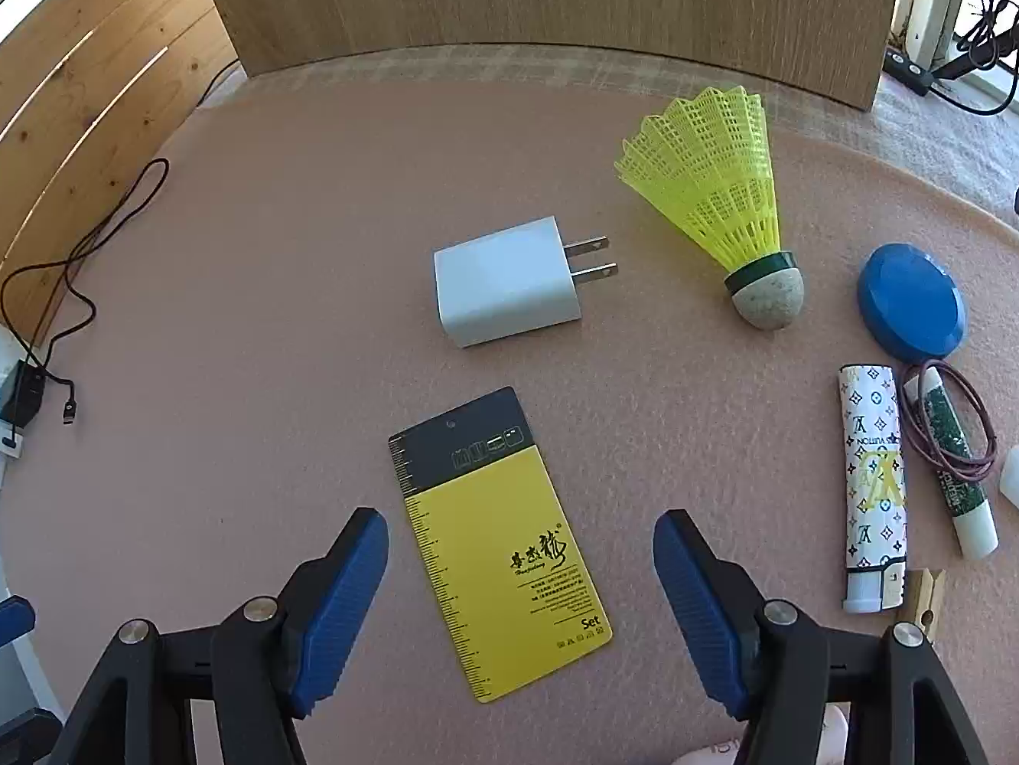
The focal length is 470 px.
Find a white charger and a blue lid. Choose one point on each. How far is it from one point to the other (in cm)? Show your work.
White charger: at (509, 281), depth ≈ 15.5 cm
Blue lid: at (913, 308), depth ≈ 12.7 cm
Difference in the image plane ≈ 14.9 cm
Depth difference = 15.5 − 12.7 = 2.8 cm
Distance = √(difference in the image plane² + depth difference²) = √(14.9² + 2.8²) = 15.2 cm
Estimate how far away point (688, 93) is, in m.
0.205
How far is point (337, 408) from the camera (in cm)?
18.1
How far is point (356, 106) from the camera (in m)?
0.265
